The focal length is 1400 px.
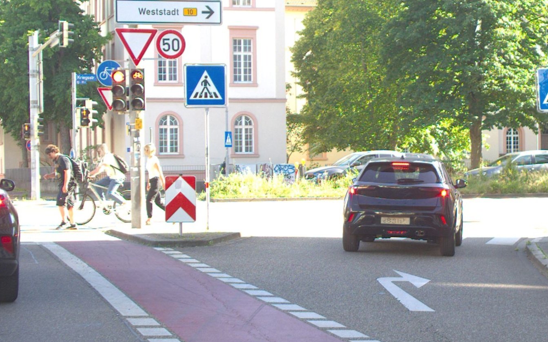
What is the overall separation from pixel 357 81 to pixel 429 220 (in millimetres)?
54954

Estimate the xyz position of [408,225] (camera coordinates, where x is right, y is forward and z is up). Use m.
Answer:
(2.02, 20.89, -0.81)

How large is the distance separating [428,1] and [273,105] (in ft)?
36.8

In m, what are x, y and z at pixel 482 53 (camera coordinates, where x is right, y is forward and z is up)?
(10.00, 66.92, 5.59)

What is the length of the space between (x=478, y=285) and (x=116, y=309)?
18.0ft

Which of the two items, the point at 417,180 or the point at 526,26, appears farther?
the point at 526,26

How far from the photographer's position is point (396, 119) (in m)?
75.8

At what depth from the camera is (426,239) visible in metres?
21.8

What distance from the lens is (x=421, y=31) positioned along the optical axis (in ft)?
222

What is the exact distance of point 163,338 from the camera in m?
11.6

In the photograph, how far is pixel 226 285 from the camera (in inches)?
636

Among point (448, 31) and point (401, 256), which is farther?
point (448, 31)

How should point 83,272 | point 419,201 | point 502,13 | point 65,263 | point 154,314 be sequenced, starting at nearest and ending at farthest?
point 154,314 < point 83,272 < point 65,263 < point 419,201 < point 502,13

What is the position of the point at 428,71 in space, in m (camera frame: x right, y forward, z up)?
(7.47, 67.39, 4.76)

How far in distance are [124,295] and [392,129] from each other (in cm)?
6078

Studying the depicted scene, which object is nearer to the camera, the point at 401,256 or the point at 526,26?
the point at 401,256

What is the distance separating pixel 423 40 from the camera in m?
69.0

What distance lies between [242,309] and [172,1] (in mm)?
14241

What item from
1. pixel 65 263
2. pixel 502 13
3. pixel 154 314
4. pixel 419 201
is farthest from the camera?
pixel 502 13

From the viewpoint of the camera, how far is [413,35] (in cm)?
6783

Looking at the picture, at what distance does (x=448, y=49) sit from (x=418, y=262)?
4858 centimetres

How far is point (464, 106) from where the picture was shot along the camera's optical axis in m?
66.5

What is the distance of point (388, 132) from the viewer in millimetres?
75091
